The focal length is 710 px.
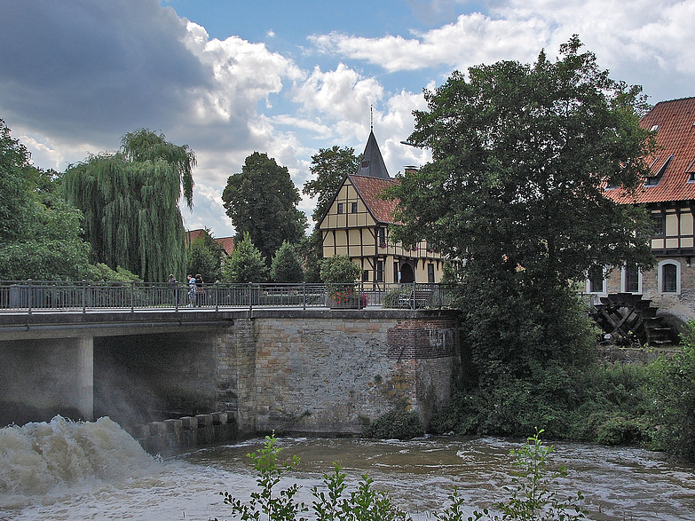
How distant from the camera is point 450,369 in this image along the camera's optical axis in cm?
2069

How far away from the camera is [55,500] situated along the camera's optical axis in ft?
44.4

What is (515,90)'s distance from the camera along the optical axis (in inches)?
764

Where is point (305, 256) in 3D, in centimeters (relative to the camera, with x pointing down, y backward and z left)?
(-21, -4335, 255)

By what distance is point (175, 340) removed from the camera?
69.1ft

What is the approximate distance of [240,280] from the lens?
37846mm

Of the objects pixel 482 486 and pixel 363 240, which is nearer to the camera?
pixel 482 486

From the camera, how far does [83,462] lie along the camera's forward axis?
15.0 metres

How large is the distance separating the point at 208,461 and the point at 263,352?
428cm

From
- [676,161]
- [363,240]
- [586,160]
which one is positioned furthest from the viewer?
[363,240]

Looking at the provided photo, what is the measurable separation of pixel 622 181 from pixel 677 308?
403 inches

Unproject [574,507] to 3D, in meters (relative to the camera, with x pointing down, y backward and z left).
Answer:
(2.47, -7.00, -2.27)

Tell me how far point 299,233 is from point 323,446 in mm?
32750

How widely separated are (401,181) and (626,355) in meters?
9.94

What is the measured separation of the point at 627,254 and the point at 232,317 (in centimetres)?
1138

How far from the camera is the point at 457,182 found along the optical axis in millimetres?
20159

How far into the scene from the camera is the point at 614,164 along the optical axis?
63.7ft

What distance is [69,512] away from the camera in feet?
41.6

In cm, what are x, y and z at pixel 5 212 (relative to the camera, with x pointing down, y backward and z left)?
(-145, -2170, 1037)

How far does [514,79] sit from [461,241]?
4788 millimetres

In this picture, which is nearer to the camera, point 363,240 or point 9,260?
point 9,260

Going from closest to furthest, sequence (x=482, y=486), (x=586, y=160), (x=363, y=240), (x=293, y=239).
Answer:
(x=482, y=486)
(x=586, y=160)
(x=363, y=240)
(x=293, y=239)

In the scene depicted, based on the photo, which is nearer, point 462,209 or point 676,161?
point 462,209
